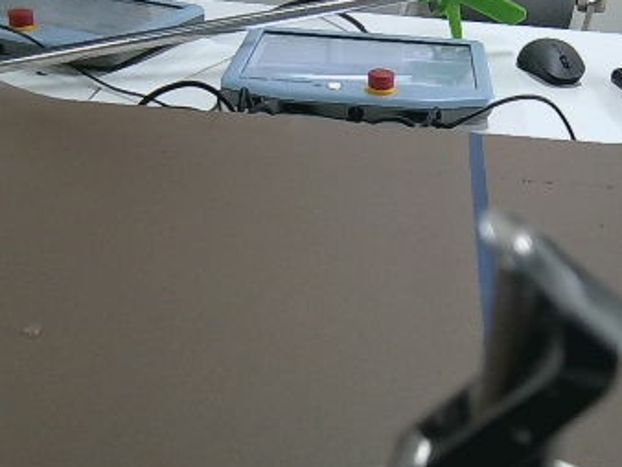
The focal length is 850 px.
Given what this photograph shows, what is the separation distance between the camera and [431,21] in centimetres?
121.8

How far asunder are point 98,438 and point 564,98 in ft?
2.594

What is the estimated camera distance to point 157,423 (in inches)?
14.16

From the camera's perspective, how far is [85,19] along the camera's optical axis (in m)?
1.090

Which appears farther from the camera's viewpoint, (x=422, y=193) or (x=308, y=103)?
(x=308, y=103)

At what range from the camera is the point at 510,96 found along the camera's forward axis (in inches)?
39.33

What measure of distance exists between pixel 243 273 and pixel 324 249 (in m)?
0.050

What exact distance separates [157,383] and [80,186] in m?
0.199

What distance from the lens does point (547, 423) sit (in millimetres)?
157

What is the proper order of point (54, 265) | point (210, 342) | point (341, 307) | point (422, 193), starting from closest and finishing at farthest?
1. point (210, 342)
2. point (341, 307)
3. point (54, 265)
4. point (422, 193)

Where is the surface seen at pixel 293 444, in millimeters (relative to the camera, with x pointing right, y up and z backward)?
(-7, -86, -349)

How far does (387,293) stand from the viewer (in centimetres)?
44.6

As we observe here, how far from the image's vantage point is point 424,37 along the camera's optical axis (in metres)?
1.078

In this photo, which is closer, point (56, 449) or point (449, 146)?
point (56, 449)

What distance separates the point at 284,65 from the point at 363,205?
47.8cm

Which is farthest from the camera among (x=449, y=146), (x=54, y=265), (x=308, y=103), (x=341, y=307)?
(x=308, y=103)

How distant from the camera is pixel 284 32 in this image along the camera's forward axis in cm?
107.7

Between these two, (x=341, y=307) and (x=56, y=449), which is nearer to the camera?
(x=56, y=449)

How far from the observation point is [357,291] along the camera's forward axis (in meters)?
0.446

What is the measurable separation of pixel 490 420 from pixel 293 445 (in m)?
0.197

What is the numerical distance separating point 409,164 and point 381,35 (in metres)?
0.530

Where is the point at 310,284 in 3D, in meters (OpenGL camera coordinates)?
(0.000, -0.027, -0.452)

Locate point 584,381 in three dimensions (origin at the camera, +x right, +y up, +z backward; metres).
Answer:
(0.051, -0.028, -0.153)
